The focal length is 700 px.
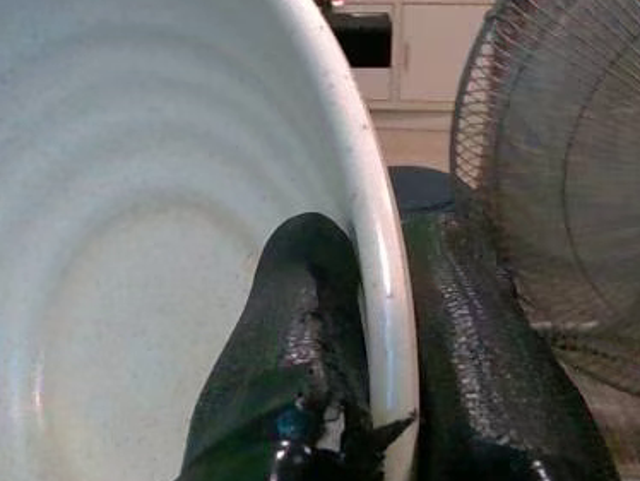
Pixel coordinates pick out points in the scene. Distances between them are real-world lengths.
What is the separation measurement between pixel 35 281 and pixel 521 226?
46.1 centimetres

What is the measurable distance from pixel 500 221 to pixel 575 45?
0.501ft

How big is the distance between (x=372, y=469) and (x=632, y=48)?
46.9 cm

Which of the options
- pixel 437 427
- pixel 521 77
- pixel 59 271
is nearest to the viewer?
pixel 437 427

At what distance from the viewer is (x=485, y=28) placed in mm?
507

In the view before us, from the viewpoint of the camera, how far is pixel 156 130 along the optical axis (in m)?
0.13

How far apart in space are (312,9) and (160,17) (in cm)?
5.1

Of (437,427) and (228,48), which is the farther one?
(228,48)

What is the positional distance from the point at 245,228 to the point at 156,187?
0.02 m

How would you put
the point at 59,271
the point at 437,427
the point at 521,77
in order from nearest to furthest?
the point at 437,427, the point at 59,271, the point at 521,77

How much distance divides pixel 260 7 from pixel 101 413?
92 mm

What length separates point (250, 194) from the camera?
11.9cm

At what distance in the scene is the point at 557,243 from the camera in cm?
54.4

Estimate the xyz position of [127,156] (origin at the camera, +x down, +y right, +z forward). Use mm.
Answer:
(-17, -38, 136)

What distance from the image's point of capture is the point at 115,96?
133 millimetres

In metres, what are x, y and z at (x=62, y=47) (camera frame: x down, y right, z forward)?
(-0.037, -0.050, 0.132)

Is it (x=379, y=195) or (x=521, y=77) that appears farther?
(x=521, y=77)

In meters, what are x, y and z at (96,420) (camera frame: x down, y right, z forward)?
(0.035, -0.043, 0.137)

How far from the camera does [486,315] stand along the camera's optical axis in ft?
0.22

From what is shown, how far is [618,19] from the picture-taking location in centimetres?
45.7

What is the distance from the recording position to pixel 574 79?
0.48 meters

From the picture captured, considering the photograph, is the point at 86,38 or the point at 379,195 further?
the point at 86,38

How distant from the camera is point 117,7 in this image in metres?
0.12
